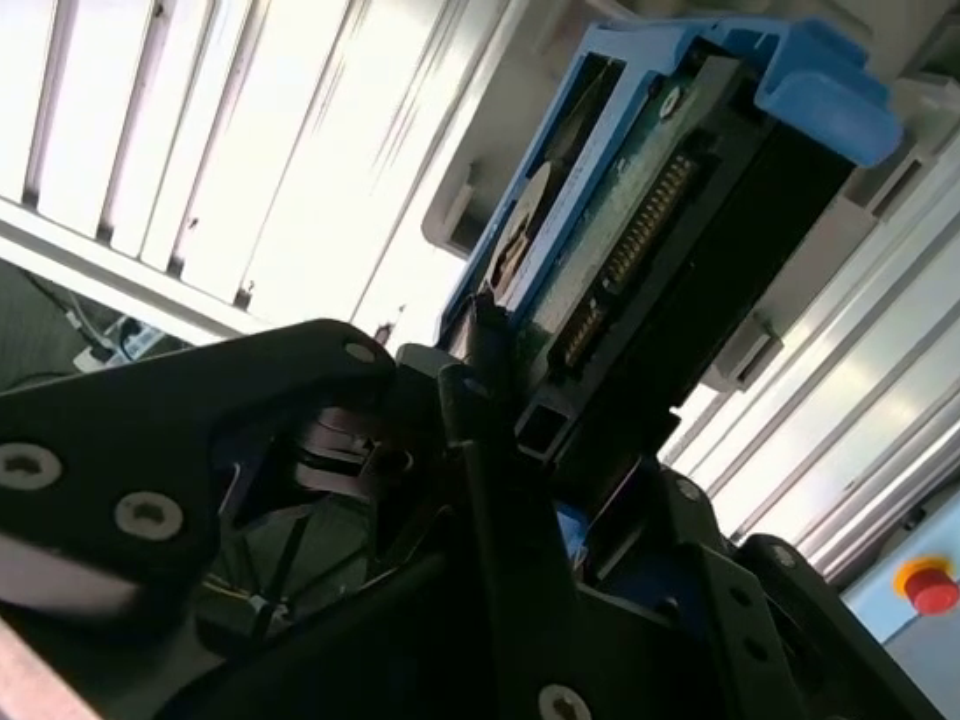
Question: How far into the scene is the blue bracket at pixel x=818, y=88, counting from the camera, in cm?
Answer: 8.9 centimeters

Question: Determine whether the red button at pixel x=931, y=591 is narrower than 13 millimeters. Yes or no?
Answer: No

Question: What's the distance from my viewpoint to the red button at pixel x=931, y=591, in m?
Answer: 0.432 meters

